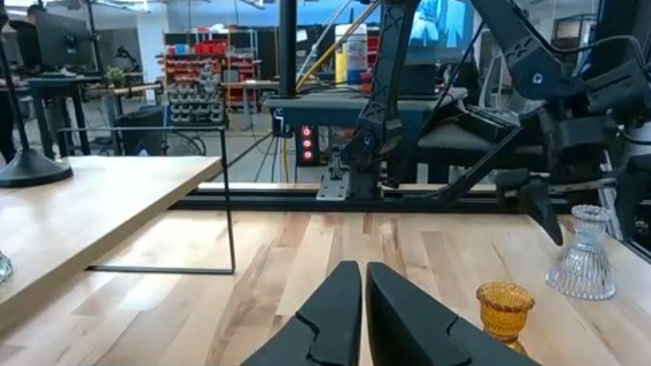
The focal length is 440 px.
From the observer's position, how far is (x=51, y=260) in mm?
244

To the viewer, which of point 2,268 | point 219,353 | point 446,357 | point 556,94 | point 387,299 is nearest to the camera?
point 446,357

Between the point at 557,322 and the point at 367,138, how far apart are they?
390 millimetres

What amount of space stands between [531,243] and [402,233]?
17.9 centimetres

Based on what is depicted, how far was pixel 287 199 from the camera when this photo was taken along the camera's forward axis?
761 mm

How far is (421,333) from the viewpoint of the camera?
0.068 m

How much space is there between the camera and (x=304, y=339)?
0.065 metres

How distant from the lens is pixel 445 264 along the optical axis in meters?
0.536

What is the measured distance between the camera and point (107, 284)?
501 mm

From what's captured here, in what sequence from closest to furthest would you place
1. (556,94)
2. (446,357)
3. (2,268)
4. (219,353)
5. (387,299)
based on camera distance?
1. (446,357)
2. (387,299)
3. (2,268)
4. (219,353)
5. (556,94)

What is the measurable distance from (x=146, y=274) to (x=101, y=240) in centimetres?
26.9

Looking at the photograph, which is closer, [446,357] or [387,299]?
[446,357]

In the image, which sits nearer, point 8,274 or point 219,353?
point 8,274

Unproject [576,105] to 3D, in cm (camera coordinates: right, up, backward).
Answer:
(31.4, 9.7, -54.4)

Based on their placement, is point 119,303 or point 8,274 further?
point 119,303

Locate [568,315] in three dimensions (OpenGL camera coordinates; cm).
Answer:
(24.9, -13.6, -43.6)

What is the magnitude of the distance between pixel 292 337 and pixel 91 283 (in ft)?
1.730

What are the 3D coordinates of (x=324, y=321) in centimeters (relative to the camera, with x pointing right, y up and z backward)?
(0.0, -2.3, -7.1)

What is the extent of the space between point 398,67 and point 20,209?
51.0 centimetres

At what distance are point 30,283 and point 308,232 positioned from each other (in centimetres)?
44.3

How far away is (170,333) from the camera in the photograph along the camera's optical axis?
410 mm

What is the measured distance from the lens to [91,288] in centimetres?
49.6

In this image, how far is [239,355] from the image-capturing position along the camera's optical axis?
1.248ft
